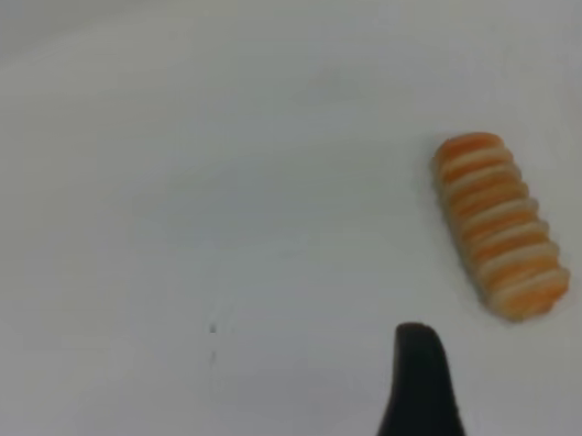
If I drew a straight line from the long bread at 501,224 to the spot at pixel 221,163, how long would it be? Straight line: 23.3 cm.
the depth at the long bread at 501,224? It's 47.9 cm away.
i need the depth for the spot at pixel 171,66 61.4 cm.
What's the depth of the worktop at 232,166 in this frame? It's 56.6 cm away.
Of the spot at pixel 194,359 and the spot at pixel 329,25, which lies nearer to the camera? The spot at pixel 194,359, I think.
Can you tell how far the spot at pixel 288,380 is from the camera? Its depth is about 49.0 cm.
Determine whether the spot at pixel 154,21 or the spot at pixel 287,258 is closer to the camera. The spot at pixel 287,258, I think.
